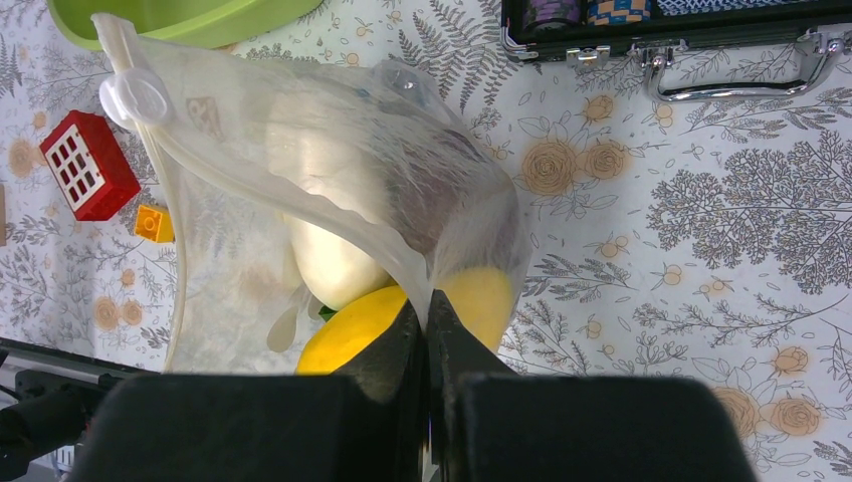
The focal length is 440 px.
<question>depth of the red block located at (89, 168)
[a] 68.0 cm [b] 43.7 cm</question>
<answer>[b] 43.7 cm</answer>
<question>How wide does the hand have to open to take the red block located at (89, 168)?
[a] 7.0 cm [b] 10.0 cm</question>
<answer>[a] 7.0 cm</answer>
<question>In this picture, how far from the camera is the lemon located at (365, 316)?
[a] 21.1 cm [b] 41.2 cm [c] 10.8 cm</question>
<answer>[a] 21.1 cm</answer>
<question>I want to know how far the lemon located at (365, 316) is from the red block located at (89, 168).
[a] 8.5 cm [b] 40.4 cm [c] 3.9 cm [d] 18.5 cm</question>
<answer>[b] 40.4 cm</answer>
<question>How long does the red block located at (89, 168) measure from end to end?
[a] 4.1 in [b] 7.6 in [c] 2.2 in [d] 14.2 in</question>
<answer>[a] 4.1 in</answer>
